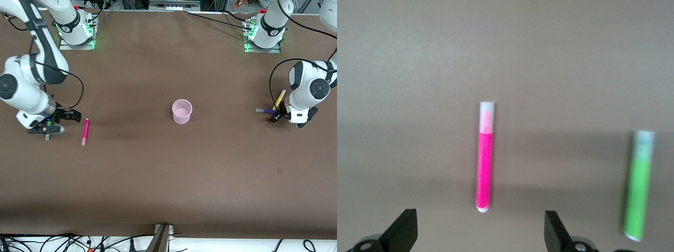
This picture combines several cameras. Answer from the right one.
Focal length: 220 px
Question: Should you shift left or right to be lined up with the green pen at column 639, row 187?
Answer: Right

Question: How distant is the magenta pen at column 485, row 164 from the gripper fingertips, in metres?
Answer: 0.098 metres

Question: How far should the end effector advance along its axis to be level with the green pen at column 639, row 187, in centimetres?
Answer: 8.3 centimetres

